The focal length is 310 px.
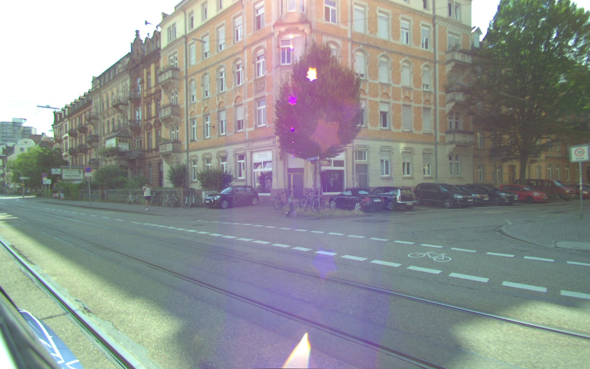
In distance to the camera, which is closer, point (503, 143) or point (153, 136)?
point (503, 143)

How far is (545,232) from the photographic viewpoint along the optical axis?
31.1 feet

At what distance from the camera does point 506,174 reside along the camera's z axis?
33.9m

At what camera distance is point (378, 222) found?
42.1 ft

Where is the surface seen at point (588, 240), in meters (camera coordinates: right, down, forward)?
(7.87, 1.45, 8.08)

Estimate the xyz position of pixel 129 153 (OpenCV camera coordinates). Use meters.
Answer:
(-21.07, -3.78, 40.04)

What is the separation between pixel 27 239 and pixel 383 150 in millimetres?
23423

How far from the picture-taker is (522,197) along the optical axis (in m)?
25.8

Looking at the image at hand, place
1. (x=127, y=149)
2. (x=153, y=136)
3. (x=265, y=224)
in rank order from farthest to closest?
(x=127, y=149), (x=153, y=136), (x=265, y=224)

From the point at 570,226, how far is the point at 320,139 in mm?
10329

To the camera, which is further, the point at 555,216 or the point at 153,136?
the point at 153,136

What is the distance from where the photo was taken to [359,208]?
56.8ft

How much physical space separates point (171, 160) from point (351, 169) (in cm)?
2054

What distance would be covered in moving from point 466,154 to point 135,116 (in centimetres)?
3972

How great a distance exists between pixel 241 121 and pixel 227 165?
396cm

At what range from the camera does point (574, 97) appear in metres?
24.2

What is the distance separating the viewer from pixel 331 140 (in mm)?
16527

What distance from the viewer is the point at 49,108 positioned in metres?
27.4

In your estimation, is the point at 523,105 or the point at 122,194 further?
the point at 122,194

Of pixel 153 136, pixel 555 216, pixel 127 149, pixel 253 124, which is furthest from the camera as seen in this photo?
pixel 127 149

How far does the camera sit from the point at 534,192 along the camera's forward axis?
2530 centimetres

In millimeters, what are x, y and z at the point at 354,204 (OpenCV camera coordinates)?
(3707, 1171, 17679)

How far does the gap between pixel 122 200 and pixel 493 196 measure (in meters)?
31.1
